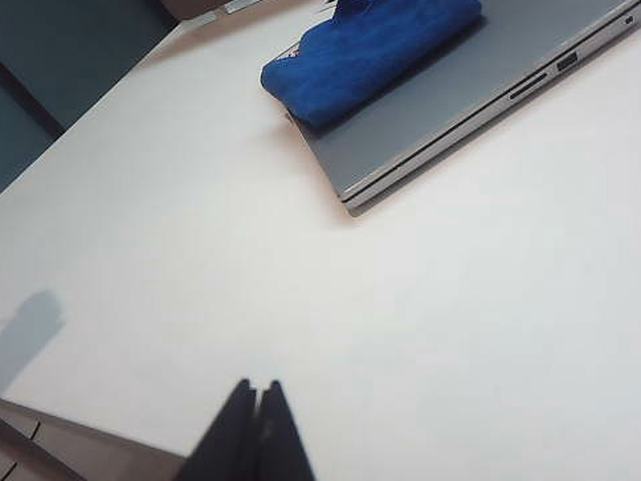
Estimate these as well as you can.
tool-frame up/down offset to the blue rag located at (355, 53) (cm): down: 8.8
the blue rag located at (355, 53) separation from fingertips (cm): 40.6
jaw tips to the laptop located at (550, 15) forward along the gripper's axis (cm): 33.2
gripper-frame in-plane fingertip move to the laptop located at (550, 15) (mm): right: 154 and down: 38
